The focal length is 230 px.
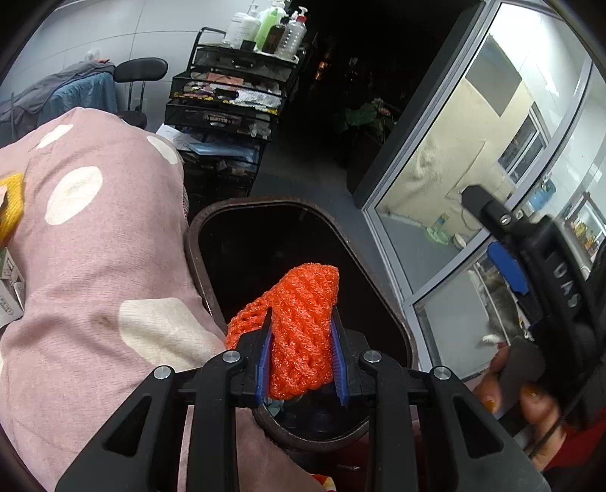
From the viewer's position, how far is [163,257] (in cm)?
16.6

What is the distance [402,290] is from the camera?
123.8 centimetres

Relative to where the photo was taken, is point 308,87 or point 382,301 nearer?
point 382,301

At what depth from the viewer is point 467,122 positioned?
1099mm

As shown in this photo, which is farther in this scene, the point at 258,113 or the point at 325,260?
the point at 258,113

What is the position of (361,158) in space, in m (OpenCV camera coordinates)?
(0.491, -0.824, 1.848)

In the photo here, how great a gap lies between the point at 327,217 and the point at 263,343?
266mm

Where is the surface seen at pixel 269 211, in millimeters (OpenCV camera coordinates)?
(-48, -59, 317)

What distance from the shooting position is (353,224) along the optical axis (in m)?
1.555

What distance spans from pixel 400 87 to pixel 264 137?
7.637 ft

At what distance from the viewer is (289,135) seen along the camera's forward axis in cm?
228.8

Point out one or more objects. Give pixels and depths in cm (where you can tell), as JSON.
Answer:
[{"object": "dark brown trash bin", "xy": [235, 211], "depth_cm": 28.2}, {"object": "orange foam fruit net", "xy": [303, 322]}, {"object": "pink dotted cover", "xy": [94, 246]}]

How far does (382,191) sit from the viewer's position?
153.3 cm

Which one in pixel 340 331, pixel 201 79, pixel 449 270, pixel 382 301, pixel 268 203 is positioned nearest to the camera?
pixel 340 331

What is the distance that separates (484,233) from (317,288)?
3.248 ft

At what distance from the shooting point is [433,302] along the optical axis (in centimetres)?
105.8

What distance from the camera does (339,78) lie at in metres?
2.394

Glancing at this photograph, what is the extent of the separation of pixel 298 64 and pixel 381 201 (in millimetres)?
1208
